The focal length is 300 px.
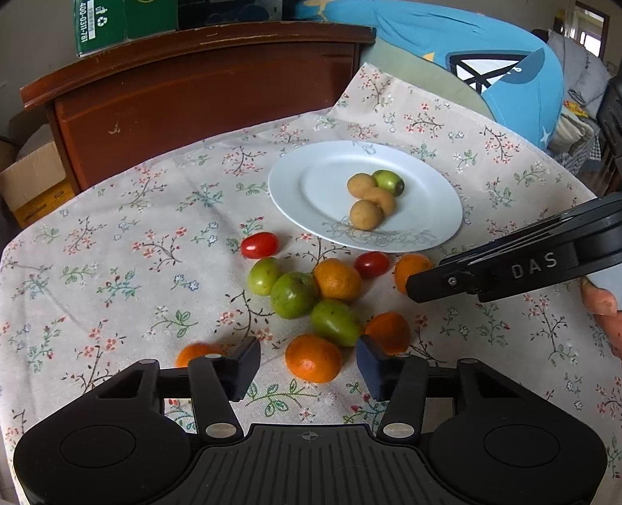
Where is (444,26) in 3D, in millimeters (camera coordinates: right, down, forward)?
(181, -315, 301)

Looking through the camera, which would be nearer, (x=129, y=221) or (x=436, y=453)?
(x=436, y=453)

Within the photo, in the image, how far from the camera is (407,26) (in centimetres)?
34.3

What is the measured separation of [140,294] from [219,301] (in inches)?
2.67

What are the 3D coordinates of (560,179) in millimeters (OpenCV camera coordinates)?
(318, -99, 281)

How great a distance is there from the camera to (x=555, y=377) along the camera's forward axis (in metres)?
0.165

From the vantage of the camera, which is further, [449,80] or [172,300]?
[449,80]

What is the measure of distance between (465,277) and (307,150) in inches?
10.50

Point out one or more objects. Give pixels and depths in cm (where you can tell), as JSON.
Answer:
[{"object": "blue cushion", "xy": [492, 62], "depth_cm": 27.7}, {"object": "dark wooden cabinet", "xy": [204, 90], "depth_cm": 32.3}, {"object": "green box", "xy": [106, 21]}, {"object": "cardboard box", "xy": [29, 184]}, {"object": "white plate", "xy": [293, 184], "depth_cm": 30.8}]

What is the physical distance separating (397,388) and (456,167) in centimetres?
38.3

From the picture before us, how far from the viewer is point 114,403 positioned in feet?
0.200

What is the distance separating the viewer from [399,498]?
39mm

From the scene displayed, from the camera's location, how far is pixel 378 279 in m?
0.233

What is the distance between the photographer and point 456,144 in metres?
0.370

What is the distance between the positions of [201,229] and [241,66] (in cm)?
22.9

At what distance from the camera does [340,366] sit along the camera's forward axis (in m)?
0.164

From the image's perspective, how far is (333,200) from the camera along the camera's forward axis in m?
0.301

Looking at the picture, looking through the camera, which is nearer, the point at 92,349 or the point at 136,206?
the point at 92,349
